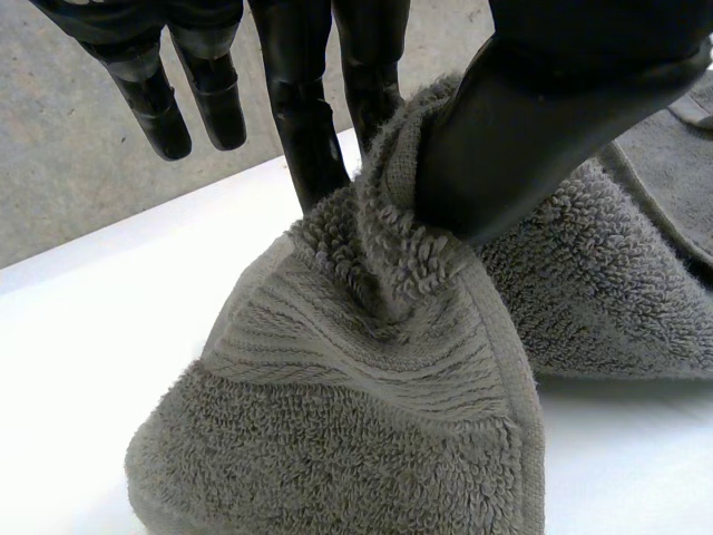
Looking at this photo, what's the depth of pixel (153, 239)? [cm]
It's about 54.3 centimeters away.

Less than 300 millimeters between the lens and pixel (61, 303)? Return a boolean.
false

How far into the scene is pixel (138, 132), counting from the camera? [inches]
23.6 inches from the camera.

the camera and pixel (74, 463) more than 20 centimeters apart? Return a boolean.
true

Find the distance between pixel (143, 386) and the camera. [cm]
I'd estimate 32.3 centimeters.

